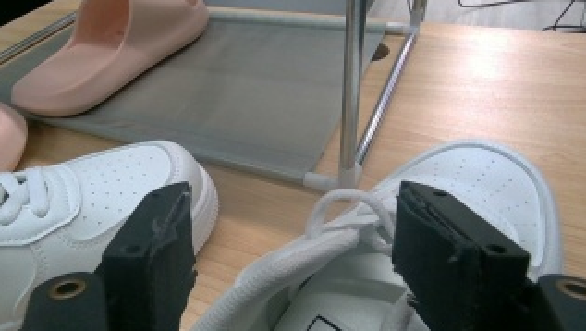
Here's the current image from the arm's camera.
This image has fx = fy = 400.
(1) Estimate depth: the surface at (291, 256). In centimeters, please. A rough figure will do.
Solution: Around 12 centimeters.
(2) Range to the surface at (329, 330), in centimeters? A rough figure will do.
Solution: That's 15 centimeters.
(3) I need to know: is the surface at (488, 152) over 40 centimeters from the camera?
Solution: no
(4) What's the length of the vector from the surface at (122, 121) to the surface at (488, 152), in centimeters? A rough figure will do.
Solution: Approximately 30 centimeters.
